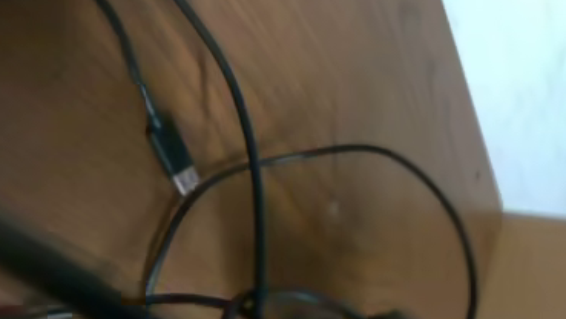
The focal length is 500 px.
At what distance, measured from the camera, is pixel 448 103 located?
608mm

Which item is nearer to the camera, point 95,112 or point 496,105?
point 95,112

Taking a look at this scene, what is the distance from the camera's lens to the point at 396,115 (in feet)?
1.600

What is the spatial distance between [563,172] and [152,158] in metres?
0.691

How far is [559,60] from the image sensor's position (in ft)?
1.871

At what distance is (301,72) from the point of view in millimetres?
358

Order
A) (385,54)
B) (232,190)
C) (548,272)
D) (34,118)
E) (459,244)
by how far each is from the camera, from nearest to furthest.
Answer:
(34,118), (232,190), (385,54), (459,244), (548,272)

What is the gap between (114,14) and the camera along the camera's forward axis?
0.792 feet

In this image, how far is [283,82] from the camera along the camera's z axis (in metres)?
0.343

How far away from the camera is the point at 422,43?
0.524m

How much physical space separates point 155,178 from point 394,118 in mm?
284

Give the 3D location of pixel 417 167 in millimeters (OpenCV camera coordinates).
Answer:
(152, 9, 544)

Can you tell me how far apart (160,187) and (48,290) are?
0.070 m

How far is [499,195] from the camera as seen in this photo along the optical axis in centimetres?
85.8

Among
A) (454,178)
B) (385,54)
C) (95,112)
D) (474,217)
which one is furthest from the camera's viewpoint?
(474,217)

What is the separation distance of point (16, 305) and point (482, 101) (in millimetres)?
623

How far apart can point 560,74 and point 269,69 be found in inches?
17.29

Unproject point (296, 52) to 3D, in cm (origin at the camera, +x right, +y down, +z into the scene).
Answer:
(1.1, -7.5, 35.1)

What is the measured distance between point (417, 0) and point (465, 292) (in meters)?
0.466

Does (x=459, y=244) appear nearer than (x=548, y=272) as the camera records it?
Yes

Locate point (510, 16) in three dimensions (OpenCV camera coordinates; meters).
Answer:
(0.264, -0.167, 0.550)

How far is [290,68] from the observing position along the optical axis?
1.141 ft

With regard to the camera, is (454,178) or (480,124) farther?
(480,124)
